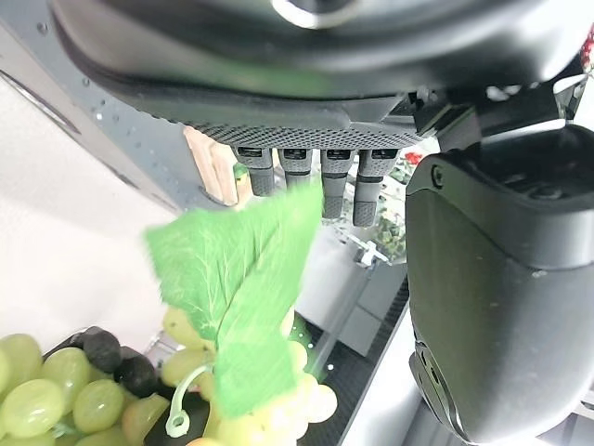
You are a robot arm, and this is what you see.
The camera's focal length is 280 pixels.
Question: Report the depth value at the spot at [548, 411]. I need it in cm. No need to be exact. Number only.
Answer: 7

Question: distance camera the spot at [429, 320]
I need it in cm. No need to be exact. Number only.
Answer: 8

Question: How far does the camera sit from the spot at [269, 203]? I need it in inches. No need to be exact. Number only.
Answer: 5

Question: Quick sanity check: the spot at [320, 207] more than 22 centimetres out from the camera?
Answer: no

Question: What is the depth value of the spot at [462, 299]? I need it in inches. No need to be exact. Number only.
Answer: 3

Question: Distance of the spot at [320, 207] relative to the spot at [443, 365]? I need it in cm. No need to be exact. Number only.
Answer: 7

